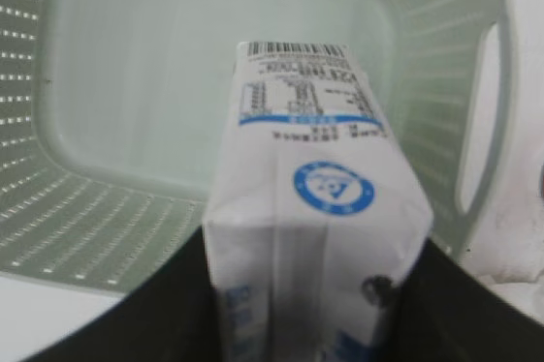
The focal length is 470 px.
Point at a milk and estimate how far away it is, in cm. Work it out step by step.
Pixel: (317, 220)
Edge pixels: (206, 212), (432, 212)
Apparent size = 432 − 206 = 226 px
Real size ≈ 3.3 cm
Distance = focal length × real size / apparent size = 470 × 3.3 / 226 = 6.9 cm
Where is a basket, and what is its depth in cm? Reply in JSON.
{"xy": [128, 12], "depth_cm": 23.6}
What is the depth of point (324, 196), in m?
0.069
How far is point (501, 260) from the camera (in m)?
0.261
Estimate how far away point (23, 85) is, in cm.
23.0
